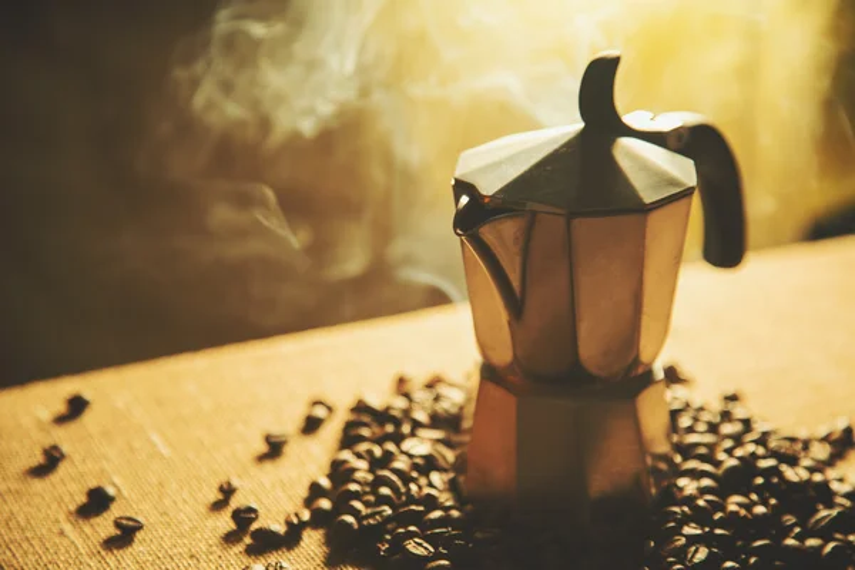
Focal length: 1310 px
depth excess of point (32,448) over the coffee maker lid located at (574,173) = 10.7 cm
the coffee maker located at (582,292) camera depth = 46.3 cm
sensor-to-point (681,466) distance = 52.7 cm
point (681,466) to the coffee maker lid located at (574,173) dist = 14.3 cm
